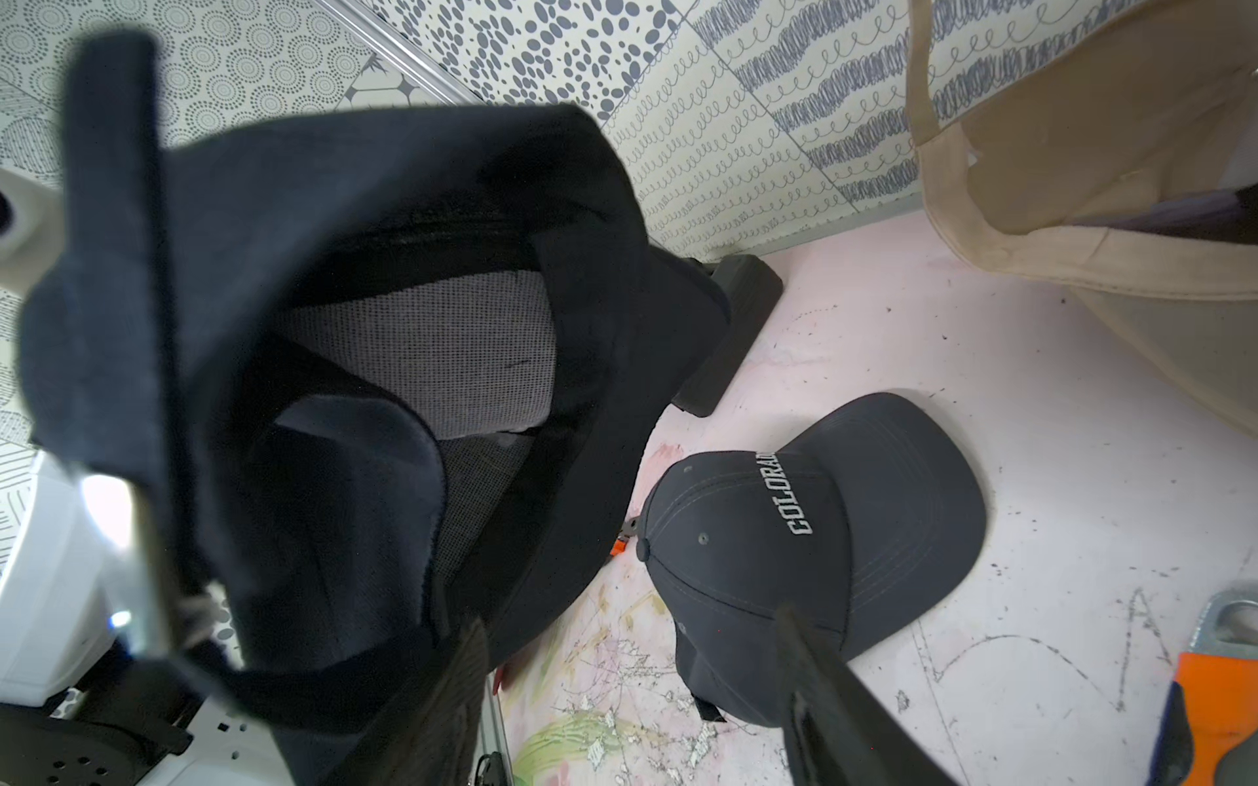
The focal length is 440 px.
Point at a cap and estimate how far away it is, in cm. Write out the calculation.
Location: (840, 525)
Edge pixels: (677, 632), (940, 429)
Size in pixels = sqrt((940 - 677)^2 + (632 - 429)^2) = 332 px
Real size: about 21.7 cm
Depth = focal length * real size / size in pixels = 440 * 21.7 / 332 = 28.8 cm
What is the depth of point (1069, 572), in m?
0.22
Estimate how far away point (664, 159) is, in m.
0.61
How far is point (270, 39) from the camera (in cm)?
61.4
